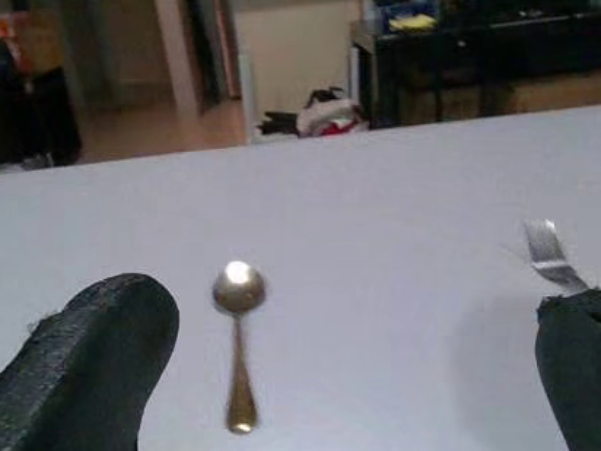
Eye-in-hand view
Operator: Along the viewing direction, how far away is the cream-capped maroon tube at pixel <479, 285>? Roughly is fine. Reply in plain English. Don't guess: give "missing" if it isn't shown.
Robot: missing
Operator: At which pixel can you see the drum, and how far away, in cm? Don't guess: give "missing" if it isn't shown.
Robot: missing
